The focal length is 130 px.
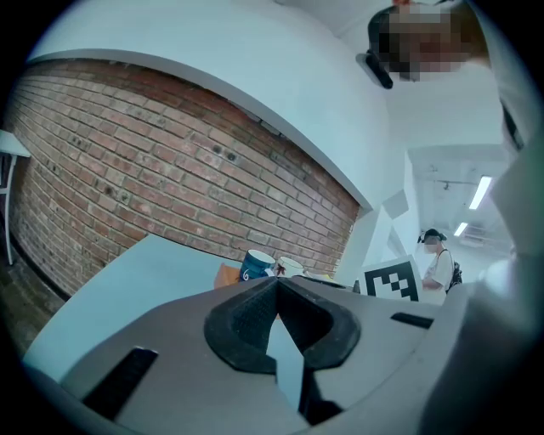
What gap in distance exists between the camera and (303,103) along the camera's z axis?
48.7 cm

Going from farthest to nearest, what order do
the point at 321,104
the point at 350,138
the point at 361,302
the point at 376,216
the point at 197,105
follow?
the point at 376,216
the point at 350,138
the point at 321,104
the point at 197,105
the point at 361,302

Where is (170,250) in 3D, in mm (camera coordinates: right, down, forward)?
(-377, 124, 389)

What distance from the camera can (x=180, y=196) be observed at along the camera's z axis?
455mm

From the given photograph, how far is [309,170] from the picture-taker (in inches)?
28.12

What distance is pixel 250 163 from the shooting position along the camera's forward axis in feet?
1.845

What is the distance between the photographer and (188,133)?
427mm

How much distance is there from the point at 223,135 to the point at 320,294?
636mm

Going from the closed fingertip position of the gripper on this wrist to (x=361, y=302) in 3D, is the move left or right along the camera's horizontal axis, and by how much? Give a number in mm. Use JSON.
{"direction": "right", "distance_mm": 46}

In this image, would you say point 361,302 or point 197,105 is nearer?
point 361,302

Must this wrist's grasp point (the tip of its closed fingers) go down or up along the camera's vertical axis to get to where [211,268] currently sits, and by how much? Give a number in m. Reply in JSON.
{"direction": "down", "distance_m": 0.135}

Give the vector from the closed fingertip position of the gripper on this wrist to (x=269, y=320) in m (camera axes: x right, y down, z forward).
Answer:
(-0.012, 0.033, -0.021)

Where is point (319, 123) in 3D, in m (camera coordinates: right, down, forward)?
(0.229, -0.465, 0.540)

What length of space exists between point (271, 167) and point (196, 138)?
36.6 cm

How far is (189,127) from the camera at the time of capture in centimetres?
42.4

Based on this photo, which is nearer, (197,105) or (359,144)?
(197,105)

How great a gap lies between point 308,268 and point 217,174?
2.528 ft

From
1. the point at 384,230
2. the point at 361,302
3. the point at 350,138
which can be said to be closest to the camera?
the point at 361,302

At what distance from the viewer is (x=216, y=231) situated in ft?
1.758

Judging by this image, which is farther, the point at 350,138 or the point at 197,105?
the point at 350,138

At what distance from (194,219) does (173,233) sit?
4.20 inches

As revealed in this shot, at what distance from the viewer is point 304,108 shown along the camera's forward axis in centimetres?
49.4

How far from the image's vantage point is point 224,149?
50.5 cm

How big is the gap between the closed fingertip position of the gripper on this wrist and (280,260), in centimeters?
23.5

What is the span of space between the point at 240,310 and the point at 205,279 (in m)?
0.363

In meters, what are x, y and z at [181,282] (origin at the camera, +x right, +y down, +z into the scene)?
(-0.242, 0.174, 0.275)
